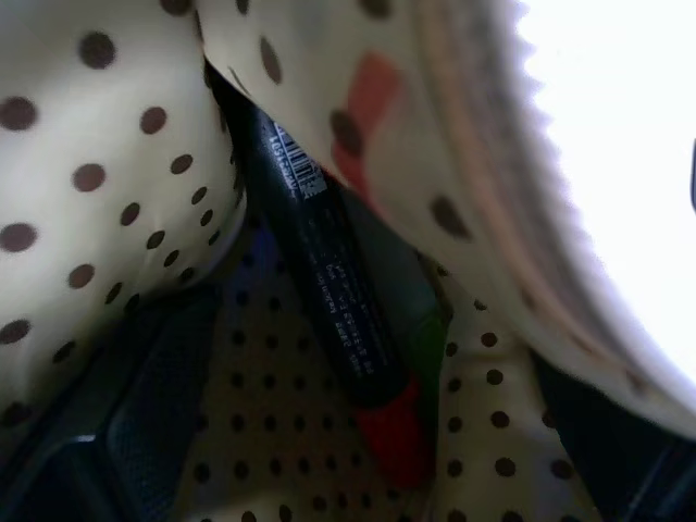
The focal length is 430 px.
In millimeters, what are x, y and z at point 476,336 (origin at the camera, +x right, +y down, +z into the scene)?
(33, 19, 106)

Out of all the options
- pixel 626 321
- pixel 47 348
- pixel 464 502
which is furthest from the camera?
pixel 464 502

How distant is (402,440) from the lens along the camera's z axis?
110 mm

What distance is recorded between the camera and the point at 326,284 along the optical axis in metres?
0.097

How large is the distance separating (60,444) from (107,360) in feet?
0.044

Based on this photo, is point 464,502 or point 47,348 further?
point 464,502

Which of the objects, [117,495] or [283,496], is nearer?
[117,495]

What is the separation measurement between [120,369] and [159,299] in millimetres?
18

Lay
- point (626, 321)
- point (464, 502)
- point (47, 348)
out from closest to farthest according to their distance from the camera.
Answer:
point (626, 321)
point (47, 348)
point (464, 502)

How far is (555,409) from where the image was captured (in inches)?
2.96

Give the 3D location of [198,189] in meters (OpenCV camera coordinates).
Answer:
(-0.026, -0.013, 0.077)

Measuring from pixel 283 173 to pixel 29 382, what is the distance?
0.054 meters

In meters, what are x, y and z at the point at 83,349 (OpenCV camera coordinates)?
(-0.043, 0.015, 0.070)

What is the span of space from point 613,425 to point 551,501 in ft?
0.106

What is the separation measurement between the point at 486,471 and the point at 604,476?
33mm

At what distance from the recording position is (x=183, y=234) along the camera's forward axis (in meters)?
0.081

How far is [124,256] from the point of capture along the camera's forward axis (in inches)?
2.74

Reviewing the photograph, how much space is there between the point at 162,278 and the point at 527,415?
0.264 feet

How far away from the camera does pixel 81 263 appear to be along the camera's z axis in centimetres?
6.3

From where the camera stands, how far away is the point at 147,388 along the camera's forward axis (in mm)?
63

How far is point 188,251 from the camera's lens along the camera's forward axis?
0.086m

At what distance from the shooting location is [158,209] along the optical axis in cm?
7.1
